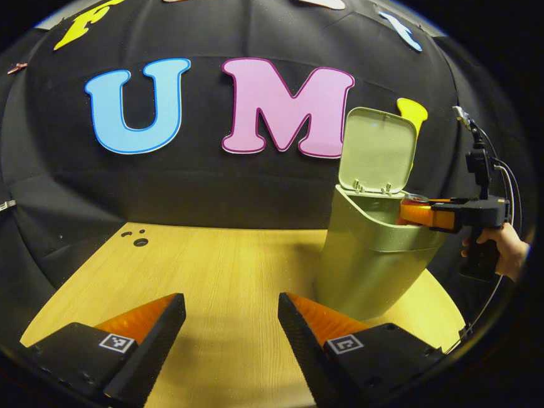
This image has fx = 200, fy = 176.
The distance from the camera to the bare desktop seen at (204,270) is 0.480 m.
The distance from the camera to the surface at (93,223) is 0.542 m.
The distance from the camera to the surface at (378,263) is 0.265 m.
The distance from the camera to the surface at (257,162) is 0.531 m.
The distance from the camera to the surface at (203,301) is 0.381 m.
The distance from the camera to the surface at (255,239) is 0.655 m.
